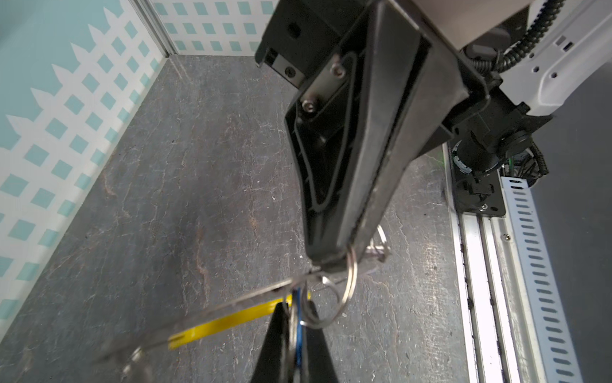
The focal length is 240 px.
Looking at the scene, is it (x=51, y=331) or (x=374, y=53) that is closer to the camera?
(x=374, y=53)

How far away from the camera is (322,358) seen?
7.0 centimetres

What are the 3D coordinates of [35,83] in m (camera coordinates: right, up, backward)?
(-0.496, 0.184, -0.414)

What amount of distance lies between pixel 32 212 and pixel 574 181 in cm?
96.4

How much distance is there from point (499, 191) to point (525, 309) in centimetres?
16.5

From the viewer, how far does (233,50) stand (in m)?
0.68

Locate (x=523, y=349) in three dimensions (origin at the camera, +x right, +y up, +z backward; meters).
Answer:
(0.281, -0.190, -0.343)

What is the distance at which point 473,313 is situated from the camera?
36.8 cm

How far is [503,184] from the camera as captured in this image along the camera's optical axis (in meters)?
0.43

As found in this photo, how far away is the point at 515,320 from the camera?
14.00 inches

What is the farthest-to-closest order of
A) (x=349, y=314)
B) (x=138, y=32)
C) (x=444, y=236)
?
(x=138, y=32), (x=444, y=236), (x=349, y=314)

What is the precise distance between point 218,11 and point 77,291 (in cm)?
64.3

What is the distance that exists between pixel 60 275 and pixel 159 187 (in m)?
0.21

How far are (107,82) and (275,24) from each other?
0.65 metres

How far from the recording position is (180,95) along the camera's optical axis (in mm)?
595

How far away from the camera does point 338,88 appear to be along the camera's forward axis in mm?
104

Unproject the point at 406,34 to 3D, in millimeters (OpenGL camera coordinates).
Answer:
(34, 51, -83)

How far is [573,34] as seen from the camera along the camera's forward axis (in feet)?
0.84

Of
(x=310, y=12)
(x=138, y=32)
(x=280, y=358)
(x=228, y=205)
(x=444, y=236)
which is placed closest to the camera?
(x=280, y=358)

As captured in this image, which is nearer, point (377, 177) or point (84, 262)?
point (377, 177)

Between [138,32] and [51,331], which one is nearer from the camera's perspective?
[51,331]

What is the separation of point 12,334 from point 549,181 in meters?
0.92

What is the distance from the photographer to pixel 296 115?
0.377ft
